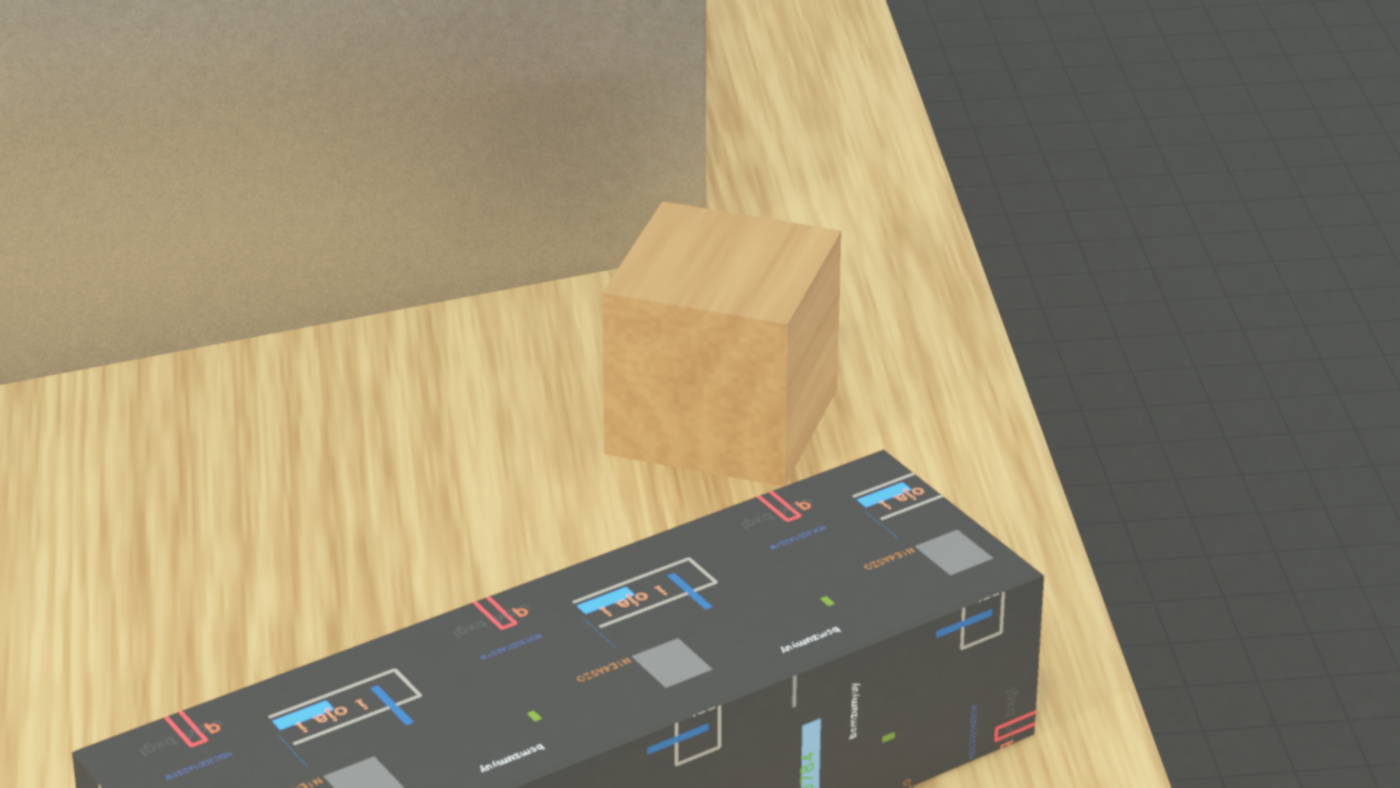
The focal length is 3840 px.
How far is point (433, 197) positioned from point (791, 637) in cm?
19.9

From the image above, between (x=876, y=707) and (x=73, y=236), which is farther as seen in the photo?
(x=73, y=236)

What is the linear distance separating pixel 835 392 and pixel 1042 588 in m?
0.13

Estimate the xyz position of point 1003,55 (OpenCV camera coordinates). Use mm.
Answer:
(217, -242, 2744)

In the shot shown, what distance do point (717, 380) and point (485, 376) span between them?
2.71 inches

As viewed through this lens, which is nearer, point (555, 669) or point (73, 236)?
point (555, 669)

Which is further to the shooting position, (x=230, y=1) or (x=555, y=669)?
(x=230, y=1)

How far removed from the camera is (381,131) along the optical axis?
0.85 m

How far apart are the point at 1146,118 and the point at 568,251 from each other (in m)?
1.82

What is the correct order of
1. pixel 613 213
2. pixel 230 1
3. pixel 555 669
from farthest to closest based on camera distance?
pixel 613 213 > pixel 230 1 > pixel 555 669

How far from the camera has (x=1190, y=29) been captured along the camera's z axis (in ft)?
9.12

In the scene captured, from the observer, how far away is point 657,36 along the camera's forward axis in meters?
0.87

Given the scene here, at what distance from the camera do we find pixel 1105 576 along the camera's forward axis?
2201 millimetres

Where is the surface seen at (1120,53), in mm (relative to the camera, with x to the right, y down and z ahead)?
(301, -244, 2747)

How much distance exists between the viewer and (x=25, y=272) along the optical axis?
2.752 ft

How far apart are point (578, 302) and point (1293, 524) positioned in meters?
1.42

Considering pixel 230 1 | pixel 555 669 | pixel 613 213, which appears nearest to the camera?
pixel 555 669

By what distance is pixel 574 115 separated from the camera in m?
0.87

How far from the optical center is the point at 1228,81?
8.895 feet

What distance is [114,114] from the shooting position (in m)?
0.83

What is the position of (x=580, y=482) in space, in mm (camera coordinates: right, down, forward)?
(-26, 19, 819)

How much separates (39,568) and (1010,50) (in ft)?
6.60

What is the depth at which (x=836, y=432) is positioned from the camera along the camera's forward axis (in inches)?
32.92
